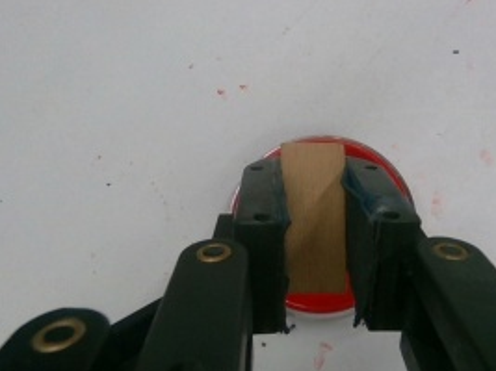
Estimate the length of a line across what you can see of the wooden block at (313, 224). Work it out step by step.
Actual size ≈ 3.8 cm
Edges: (313, 143), (313, 292)
Size in the image = 292 - 143 = 149 px
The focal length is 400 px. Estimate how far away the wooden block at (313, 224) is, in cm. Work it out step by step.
Distance from the camera = focal length * actual size / size in the image = 400 * 3.8 / 149 = 10.2 cm
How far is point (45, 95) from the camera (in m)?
0.220
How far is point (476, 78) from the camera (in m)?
0.191
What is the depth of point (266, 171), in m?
0.104
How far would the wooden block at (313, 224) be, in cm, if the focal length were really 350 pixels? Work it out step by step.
Distance from the camera = focal length * actual size / size in the image = 350 * 3.8 / 149 = 8.9 cm
